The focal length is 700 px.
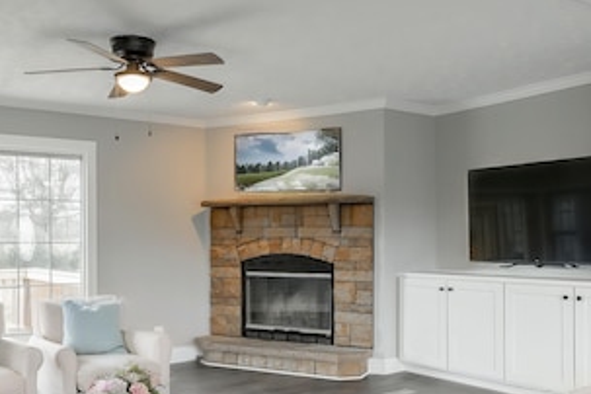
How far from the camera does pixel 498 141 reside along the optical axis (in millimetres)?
6552

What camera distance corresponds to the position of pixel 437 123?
7.11 m

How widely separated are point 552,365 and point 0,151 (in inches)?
196

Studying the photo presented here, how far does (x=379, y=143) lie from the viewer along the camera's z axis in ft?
21.9

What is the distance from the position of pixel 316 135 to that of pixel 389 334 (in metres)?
2.06

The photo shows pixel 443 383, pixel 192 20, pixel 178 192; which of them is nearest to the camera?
pixel 192 20

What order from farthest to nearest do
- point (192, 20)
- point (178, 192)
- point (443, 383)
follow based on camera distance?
point (178, 192) > point (443, 383) > point (192, 20)

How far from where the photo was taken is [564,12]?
4287 millimetres

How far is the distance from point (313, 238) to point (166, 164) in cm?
172

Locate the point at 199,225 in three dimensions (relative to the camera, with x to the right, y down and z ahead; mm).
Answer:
(-1035, 309, 7463)

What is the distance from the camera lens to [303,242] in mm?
6922

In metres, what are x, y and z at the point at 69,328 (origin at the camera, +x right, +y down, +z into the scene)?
(-1.64, 0.95, 4.89)

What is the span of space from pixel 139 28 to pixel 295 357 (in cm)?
345

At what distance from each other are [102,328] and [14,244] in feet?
5.93

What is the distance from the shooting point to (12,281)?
20.3ft

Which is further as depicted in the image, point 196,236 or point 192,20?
point 196,236

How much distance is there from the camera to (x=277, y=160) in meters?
7.16

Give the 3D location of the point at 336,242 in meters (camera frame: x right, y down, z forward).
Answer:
(0.38, 0.45, 6.77)

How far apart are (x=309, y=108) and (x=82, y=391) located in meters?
3.60

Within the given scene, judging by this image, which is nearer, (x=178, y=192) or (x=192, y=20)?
(x=192, y=20)

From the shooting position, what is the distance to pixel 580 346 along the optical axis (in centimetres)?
526

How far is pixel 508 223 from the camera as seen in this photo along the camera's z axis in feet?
20.4
